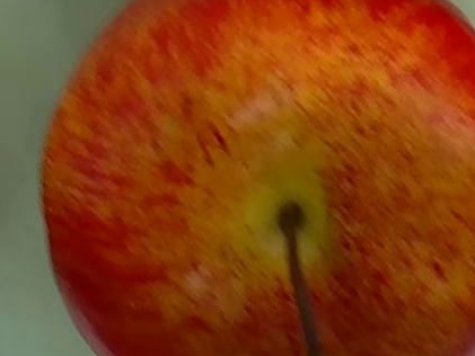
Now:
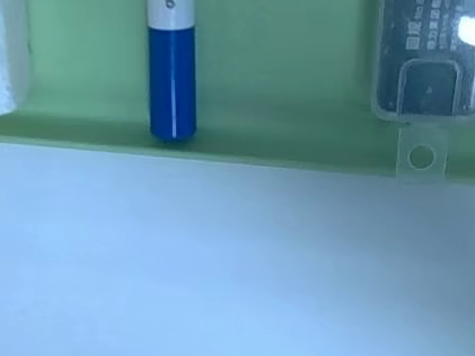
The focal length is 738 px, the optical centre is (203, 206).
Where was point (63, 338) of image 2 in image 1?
out of view
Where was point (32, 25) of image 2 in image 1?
out of view
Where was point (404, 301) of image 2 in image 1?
out of view
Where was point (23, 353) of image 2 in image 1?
out of view
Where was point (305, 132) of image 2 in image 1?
out of view
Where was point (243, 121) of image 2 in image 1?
out of view
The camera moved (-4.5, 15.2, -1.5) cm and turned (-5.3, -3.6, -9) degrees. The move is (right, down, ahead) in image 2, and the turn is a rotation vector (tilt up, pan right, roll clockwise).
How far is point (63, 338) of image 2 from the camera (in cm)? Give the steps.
Same point in image 1: out of view, so can't triangulate
Estimated depth ~ 32.5 cm
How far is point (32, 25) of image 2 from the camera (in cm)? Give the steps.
Same point in image 1: out of view, so can't triangulate
Estimated depth ~ 26.1 cm
